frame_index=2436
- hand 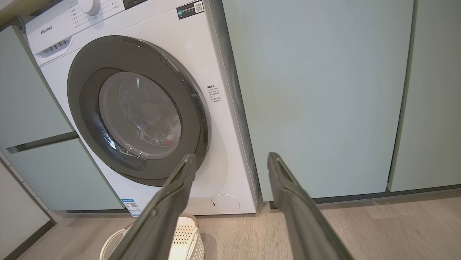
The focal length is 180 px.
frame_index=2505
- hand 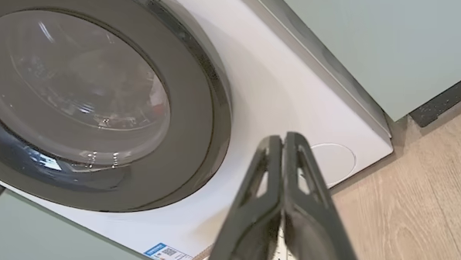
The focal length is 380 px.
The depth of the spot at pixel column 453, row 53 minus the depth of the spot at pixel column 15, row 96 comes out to -14 cm.
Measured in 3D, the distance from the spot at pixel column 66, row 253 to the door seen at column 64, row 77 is 49 cm.
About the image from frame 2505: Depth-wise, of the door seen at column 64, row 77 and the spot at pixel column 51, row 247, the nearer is the door seen at column 64, row 77.
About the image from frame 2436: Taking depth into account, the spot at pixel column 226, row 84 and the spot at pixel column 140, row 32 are 27 cm apart.
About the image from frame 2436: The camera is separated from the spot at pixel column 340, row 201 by 68 cm.
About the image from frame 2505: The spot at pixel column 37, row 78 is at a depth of 63 cm.
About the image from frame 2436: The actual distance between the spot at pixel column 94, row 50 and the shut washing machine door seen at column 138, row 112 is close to 21 cm.
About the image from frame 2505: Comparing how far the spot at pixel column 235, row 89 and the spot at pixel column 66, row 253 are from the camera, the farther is the spot at pixel column 66, row 253.
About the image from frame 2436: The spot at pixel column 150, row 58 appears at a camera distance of 46 cm.
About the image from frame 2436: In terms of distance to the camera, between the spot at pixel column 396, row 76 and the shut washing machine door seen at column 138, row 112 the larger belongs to the shut washing machine door seen at column 138, row 112.
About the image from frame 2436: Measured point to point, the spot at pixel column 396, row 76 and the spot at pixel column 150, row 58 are 64 cm apart.
